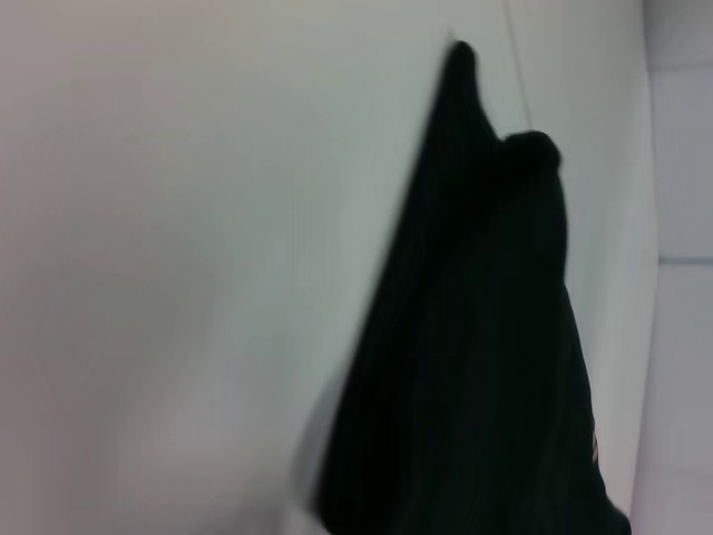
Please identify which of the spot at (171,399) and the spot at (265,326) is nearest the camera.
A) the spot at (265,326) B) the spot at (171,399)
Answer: B)
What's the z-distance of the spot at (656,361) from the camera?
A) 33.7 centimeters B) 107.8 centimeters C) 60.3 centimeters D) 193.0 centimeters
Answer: B)
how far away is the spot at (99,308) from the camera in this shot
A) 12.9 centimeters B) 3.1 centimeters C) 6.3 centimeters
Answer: A)
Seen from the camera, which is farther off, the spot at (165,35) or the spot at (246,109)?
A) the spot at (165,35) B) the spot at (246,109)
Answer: B)
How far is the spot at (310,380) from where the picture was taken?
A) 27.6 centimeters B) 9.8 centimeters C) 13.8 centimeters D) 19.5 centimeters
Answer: D)
